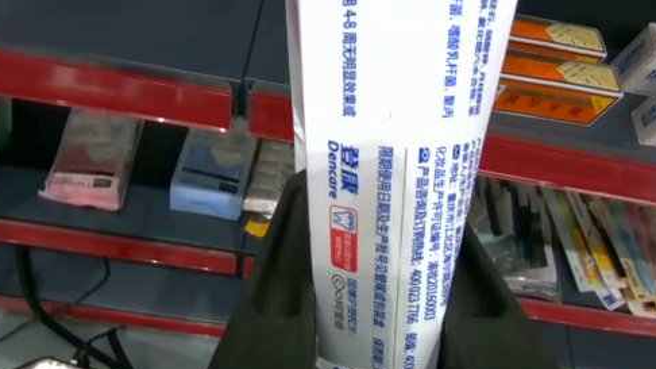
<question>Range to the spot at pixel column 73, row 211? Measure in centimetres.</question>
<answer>72.3 cm or so.</answer>
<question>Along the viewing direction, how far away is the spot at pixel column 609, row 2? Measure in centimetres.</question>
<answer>I'd say 53.3 cm.</answer>
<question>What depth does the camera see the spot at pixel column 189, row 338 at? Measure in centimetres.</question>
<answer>That's 110.1 cm.</answer>
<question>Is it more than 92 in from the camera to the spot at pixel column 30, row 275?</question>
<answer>no</answer>
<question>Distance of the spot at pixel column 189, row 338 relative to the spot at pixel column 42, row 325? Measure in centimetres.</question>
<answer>Just about 35.3 cm.</answer>
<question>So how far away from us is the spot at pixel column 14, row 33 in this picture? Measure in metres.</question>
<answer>0.362 m, roughly.</answer>
